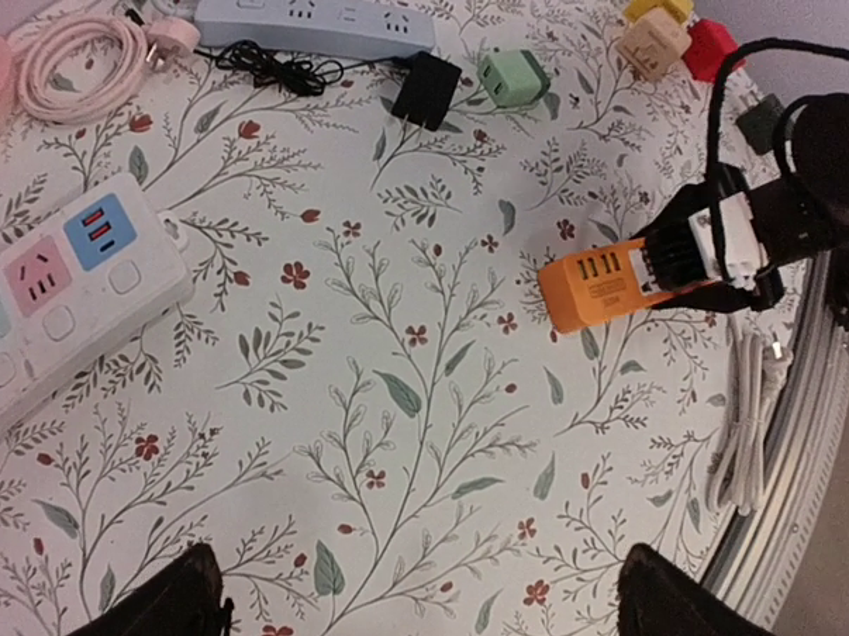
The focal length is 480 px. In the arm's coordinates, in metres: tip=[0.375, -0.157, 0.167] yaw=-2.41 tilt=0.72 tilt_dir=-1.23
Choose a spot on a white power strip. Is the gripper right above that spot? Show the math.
White power strip: pixel (352, 28)
Where the gripper would land: (322, 491)
Error right in the image ≈ -0.003 m
Error up in the image ≈ 0.299 m
Image right, in the arm's axes = (cos(yaw), sin(yaw)) = (cos(-2.41), sin(-2.41)) = (-0.744, -0.668)
Image up, in the arm's axes = (-sin(yaw), cos(yaw)) = (0.668, -0.744)
Move = error right * image right + error up * image up = -0.003 * (-0.744, -0.668) + 0.299 * (0.668, -0.744) = (0.202, -0.220) m
Goal = tip + move = (0.375, -0.157) + (0.202, -0.220) = (0.577, -0.377) m
Length of the move = sqrt(0.202^2 + (-0.220)^2) = 0.299 m
Lined up (within 0.02 m)? 0.299 >= 0.02, so no
